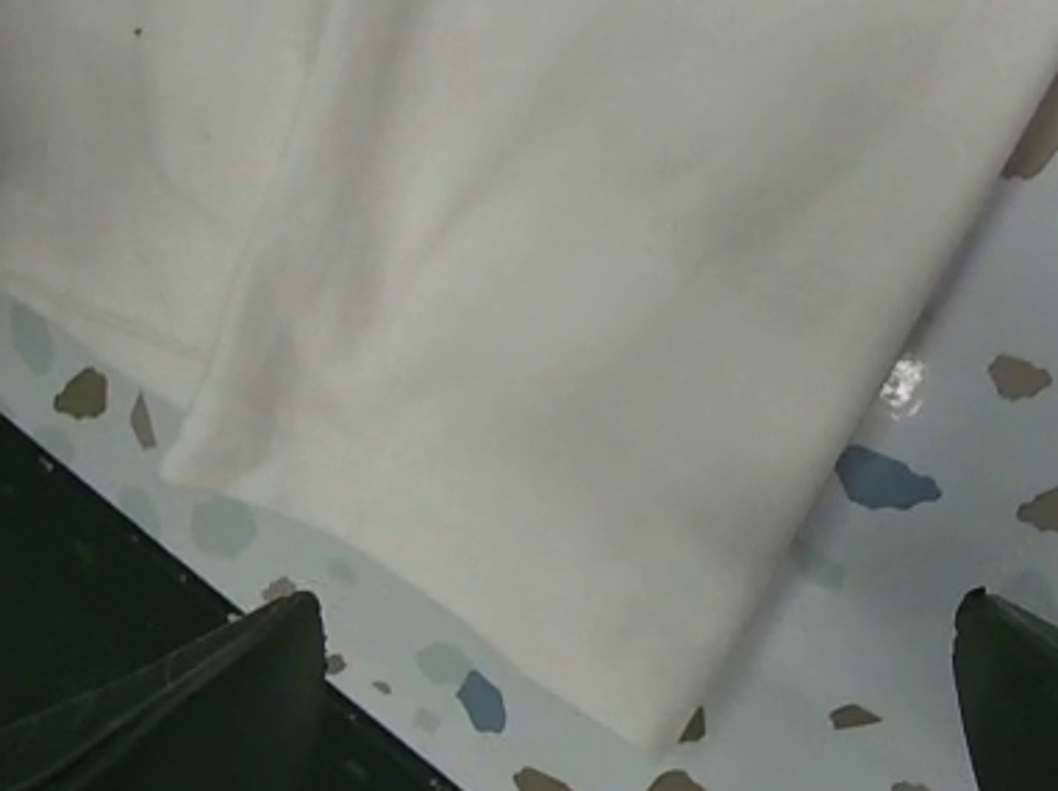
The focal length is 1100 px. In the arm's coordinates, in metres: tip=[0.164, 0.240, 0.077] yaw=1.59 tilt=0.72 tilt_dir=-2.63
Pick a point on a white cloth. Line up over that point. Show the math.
White cloth: at (659, 98)
Spot straight below the gripper: (775, 501)
Offset right in the image ≈ -0.023 m
Offset up in the image ≈ 0.074 m
Image right, in the arm's axes = (cos(yaw), sin(yaw)) = (cos(1.59), sin(1.59)) = (-0.019, 1.000)
Image up, in the arm's axes = (-sin(yaw), cos(yaw)) = (-1.000, -0.019)
Move = offset right × image right + offset up × image up = -0.023 × (-0.019, 1.000) + 0.074 × (-1.000, -0.019) = (-0.074, -0.024) m
New position = tip + move = (0.164, 0.240) + (-0.074, -0.024) = (0.090, 0.216) m
Distance to move = √((-0.074)² + (-0.024)²) = 0.078 m
Lined up already (within 0.02 m)? 0.078 ≥ 0.02, so no
